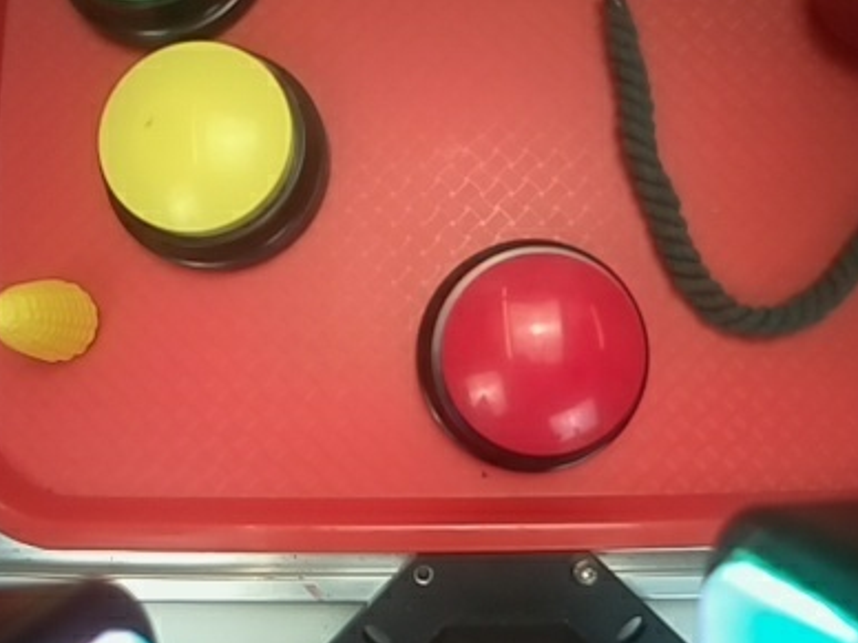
1. Grasp planning: width of the red button located at (531, 356)? Use a full sentence.
The estimated width of the red button located at (531, 356) is 0.081m.
2. Based on this photo, what's the distance between the small yellow corn toy located at (40, 323) and the yellow button located at (202, 144)? Use a full sentence.
The direct distance between the small yellow corn toy and the yellow button located at (202, 144) works out to 0.084m.
3. What's the distance from my viewpoint to the small yellow corn toy? Use a full sentence.
The range from the camera to the small yellow corn toy is 0.248m.
4. How far is the red button located at (531, 356) to the red tray located at (436, 482)? Use a full sentence.
The vector from the red button located at (531, 356) to the red tray has a length of 0.066m.
